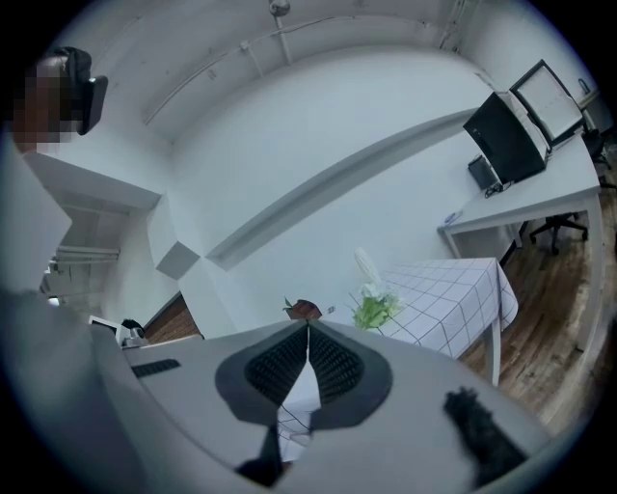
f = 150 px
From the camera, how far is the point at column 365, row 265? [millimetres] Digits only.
684
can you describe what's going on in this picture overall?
it's a wide fisheye view of a bright room with white walls and a wood-look floor, with a gray and black gripper filling the bottom. past the gripper there's a table with a cloth and something green and white near it. off to the right is a white desk with dark equipment on it, and part of a person shows at the upper left.
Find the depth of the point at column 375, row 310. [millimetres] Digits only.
398
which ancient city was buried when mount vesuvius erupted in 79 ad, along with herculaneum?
pompeii
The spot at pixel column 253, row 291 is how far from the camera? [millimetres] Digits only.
1036
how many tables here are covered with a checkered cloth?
just one
